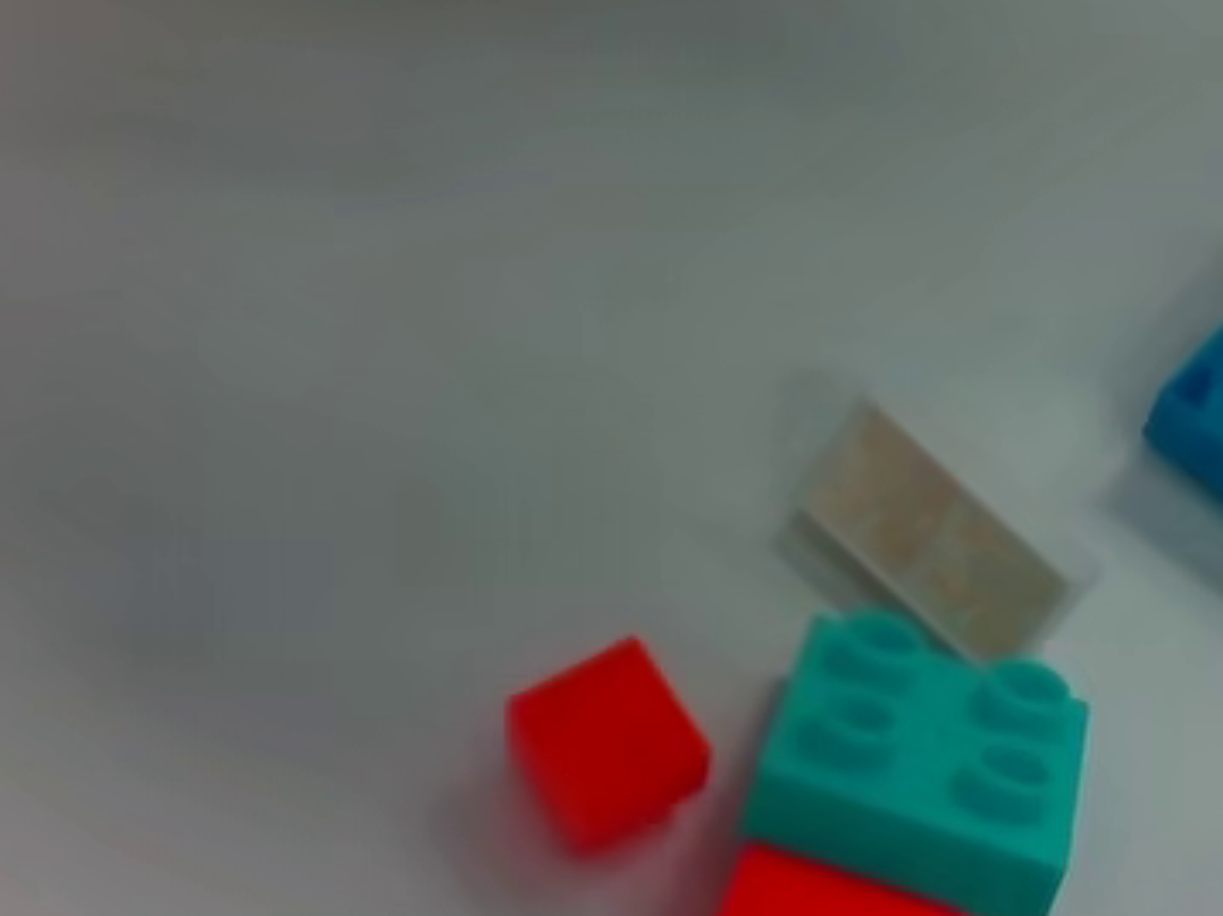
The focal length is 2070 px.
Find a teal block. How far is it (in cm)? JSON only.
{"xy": [918, 767], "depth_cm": 20.3}
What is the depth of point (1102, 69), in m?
0.270
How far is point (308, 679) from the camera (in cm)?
22.1
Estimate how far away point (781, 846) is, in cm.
20.2
